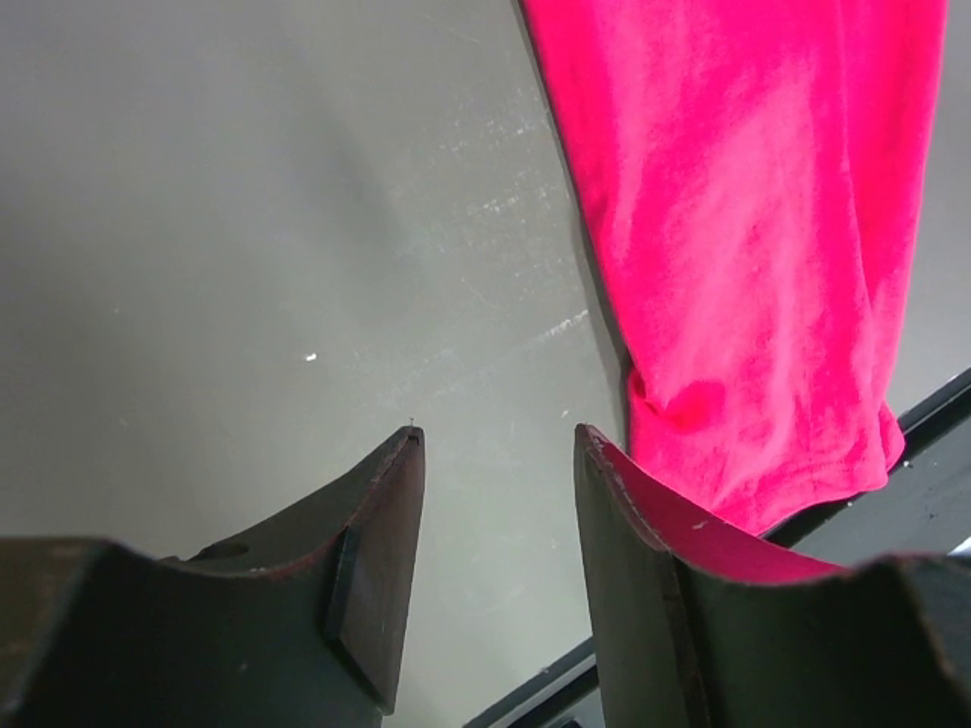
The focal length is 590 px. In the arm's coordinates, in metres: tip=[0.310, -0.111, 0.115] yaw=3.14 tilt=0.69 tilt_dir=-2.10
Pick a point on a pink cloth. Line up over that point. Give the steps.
Pink cloth: pixel (747, 140)
Spot straight below the gripper: (404, 345)
Gap right in the picture ≈ 0.151 m
Gap up in the picture ≈ 0.080 m
Picture right, in the arm's axes = (cos(yaw), sin(yaw)) = (cos(3.14), sin(3.14)) = (-1.000, 0.002)
Picture up, in the arm's axes = (-sin(yaw), cos(yaw)) = (-0.002, -1.000)
Move = gap right × picture right + gap up × picture up = 0.151 × (-1.000, 0.002) + 0.080 × (-0.002, -1.000) = (-0.151, -0.080) m
New position = tip + move = (0.310, -0.111) + (-0.151, -0.080) = (0.159, -0.191) m
Length of the move = √((-0.151)² + (-0.080)²) = 0.171 m
Lined up to begin with (within 0.02 m)? 0.171 ≥ 0.02, so no
